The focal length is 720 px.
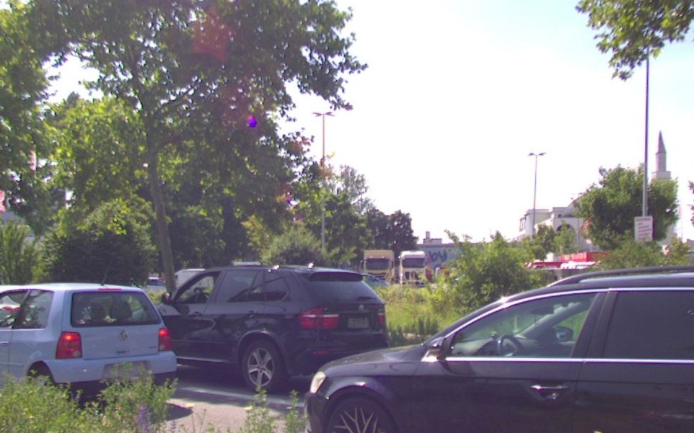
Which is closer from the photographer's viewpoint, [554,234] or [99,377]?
[99,377]

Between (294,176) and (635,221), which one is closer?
(294,176)

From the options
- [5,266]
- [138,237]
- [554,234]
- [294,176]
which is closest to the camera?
[294,176]

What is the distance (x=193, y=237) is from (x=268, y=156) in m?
54.2

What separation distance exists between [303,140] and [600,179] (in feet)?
82.8

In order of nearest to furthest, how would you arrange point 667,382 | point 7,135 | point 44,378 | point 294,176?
1. point 667,382
2. point 44,378
3. point 294,176
4. point 7,135

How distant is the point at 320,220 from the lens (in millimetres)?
19528

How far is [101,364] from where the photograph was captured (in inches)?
298

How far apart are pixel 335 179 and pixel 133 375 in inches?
456

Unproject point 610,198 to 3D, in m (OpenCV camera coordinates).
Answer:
(13.99, -0.88, 38.98)

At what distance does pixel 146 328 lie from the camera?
8182 millimetres

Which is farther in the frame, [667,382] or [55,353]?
[55,353]

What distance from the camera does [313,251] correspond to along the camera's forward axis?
2749cm

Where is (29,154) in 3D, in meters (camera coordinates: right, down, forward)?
(-12.04, -2.27, 27.09)

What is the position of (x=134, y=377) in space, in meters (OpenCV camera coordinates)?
(-2.38, 1.75, 7.85)

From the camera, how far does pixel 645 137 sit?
36.4 meters

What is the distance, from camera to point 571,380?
399 cm

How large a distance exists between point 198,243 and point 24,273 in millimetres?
32041

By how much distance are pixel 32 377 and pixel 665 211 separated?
37.6m

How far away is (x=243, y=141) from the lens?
19.3m

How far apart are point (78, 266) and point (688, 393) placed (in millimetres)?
33285

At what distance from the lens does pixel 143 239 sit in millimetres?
35599

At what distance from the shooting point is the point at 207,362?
33.1 feet
